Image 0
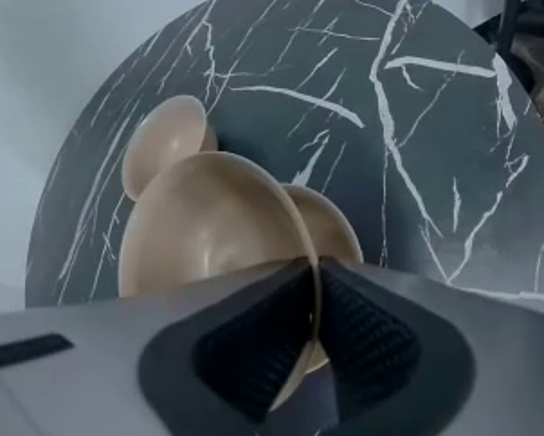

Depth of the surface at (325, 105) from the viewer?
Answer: 240 mm.
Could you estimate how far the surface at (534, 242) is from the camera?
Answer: 139 mm.
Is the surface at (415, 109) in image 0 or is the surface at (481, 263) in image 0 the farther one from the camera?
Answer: The surface at (415, 109) in image 0.
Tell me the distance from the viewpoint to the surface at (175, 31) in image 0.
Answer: 443 mm.
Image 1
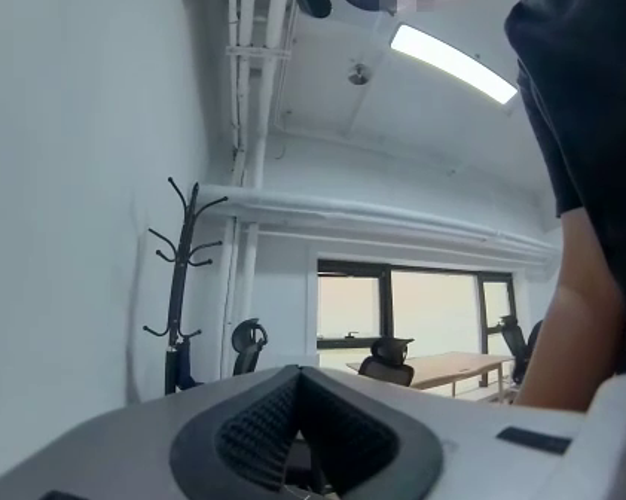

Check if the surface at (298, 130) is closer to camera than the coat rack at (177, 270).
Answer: Nope.
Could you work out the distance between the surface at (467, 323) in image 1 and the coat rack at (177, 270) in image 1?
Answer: 3566 mm.
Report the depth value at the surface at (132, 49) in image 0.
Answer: 512 mm.
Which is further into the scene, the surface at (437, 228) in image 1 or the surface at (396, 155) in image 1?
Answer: The surface at (396, 155) in image 1.
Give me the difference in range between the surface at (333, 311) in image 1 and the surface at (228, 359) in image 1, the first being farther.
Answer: 851 mm.
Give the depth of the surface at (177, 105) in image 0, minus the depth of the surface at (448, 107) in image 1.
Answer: -1893 mm.
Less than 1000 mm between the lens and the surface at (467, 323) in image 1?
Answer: Nope.
